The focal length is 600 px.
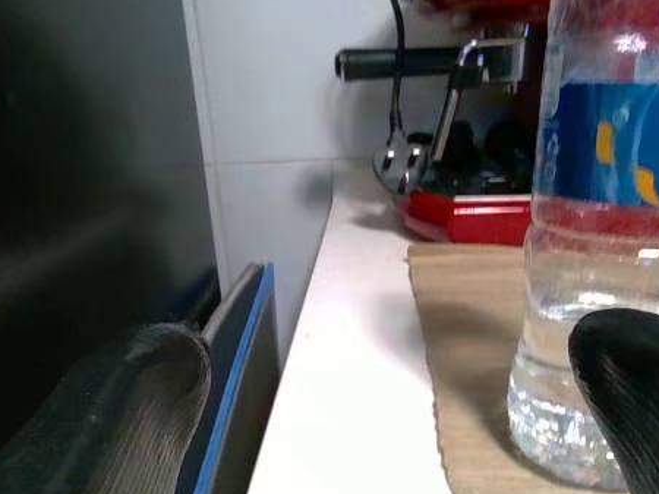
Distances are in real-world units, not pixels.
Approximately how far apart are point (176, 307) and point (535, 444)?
0.383 meters

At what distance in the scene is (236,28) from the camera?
643mm

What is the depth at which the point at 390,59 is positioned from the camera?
51.0 cm

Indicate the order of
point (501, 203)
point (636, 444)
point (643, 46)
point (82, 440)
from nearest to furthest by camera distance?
point (82, 440), point (636, 444), point (643, 46), point (501, 203)

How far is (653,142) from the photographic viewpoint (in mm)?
158

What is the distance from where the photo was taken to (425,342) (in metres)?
0.307

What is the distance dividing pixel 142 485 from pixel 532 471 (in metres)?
0.171

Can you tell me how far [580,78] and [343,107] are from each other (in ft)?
1.663

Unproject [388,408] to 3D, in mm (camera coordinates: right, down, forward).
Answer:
(25, 68, 249)

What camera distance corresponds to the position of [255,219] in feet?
2.339

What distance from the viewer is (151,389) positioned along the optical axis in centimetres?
7.6

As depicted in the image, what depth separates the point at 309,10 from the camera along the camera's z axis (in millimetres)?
630

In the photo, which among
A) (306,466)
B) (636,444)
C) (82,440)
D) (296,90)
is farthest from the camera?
(296,90)

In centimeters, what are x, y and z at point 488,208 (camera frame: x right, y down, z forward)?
(11.9, -2.8, 44.8)

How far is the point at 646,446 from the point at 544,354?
0.392ft

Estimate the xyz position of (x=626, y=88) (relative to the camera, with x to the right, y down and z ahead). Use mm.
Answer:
(79, -42, 160)

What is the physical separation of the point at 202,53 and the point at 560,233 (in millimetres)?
552

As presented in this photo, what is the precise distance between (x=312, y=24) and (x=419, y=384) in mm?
473

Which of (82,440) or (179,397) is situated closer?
(82,440)

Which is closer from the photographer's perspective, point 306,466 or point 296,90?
point 306,466

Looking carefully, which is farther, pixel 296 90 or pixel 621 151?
pixel 296 90

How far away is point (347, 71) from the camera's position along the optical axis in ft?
1.699

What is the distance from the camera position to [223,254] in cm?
73.2
